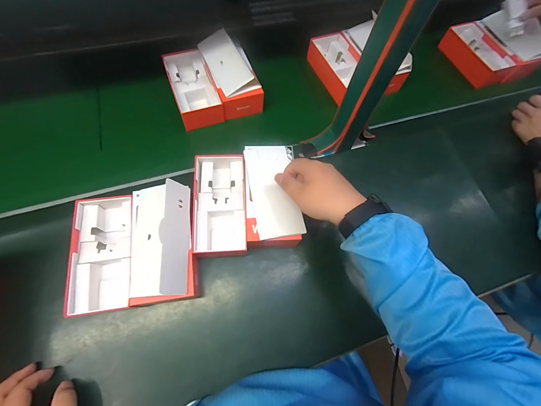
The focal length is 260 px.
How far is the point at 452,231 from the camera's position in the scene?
0.576 m

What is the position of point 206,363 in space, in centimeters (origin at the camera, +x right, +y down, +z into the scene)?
(-9.9, 24.9, 40.1)

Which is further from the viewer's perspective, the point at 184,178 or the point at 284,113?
the point at 284,113

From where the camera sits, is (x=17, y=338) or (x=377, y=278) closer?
(x=377, y=278)

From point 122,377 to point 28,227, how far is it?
0.317m

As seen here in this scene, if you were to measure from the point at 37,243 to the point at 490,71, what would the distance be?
107.9 centimetres

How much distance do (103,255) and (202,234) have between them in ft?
0.509

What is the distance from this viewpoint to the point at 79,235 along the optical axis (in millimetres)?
415

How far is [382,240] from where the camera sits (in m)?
0.309

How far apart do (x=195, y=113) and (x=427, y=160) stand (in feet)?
1.676

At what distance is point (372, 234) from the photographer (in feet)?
1.027

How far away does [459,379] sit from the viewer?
223 millimetres

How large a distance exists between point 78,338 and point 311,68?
72.5 centimetres

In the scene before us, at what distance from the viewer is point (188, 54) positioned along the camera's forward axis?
23.71 inches

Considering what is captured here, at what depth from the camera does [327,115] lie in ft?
2.034

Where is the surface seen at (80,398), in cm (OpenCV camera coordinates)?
(-27.7, 28.5, 37.7)

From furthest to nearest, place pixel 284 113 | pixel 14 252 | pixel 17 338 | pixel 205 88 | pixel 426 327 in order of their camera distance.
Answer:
pixel 284 113, pixel 205 88, pixel 14 252, pixel 17 338, pixel 426 327

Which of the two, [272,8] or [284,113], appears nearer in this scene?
[284,113]

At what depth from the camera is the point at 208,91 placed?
58.2cm

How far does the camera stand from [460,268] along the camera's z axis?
58.6 cm

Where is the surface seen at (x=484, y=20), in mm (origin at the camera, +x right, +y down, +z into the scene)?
(590, -504, 712)

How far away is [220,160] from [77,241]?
0.267m

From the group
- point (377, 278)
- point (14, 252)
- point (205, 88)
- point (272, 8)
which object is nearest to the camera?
point (377, 278)
